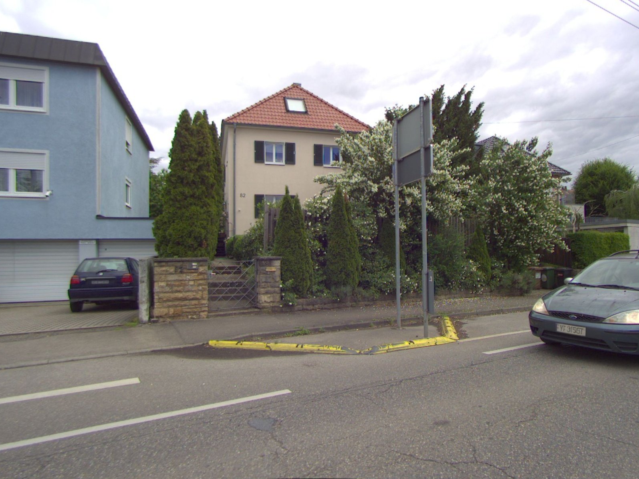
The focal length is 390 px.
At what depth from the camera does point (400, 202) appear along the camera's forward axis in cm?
1169

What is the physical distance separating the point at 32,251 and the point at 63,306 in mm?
6509

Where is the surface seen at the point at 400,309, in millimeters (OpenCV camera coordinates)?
(1821, 1498, 8805)

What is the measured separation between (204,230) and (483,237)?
959 centimetres

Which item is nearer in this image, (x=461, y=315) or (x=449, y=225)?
(x=461, y=315)

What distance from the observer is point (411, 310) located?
29.5 ft

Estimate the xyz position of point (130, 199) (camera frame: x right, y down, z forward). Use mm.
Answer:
(-9374, -1885, 19484)

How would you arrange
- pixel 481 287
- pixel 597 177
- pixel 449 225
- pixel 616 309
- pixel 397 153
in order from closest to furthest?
1. pixel 616 309
2. pixel 397 153
3. pixel 449 225
4. pixel 481 287
5. pixel 597 177

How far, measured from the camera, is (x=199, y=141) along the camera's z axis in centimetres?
936

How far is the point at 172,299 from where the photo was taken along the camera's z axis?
8.12 meters

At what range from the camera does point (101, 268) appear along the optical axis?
1008 centimetres

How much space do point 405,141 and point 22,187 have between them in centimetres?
1272

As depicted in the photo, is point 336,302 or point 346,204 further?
point 346,204

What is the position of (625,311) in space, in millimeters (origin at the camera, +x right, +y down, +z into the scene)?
(4104, 938, 5301)

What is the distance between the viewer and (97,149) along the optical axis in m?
13.8

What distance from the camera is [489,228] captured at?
1452 cm

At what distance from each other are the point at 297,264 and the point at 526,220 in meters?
8.59

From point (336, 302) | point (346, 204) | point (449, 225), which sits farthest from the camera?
point (449, 225)

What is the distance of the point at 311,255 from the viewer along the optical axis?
1033cm

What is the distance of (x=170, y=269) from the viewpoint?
8.06 metres

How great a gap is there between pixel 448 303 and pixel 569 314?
150 inches

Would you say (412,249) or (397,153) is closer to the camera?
(397,153)

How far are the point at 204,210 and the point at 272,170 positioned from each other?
13.6 m
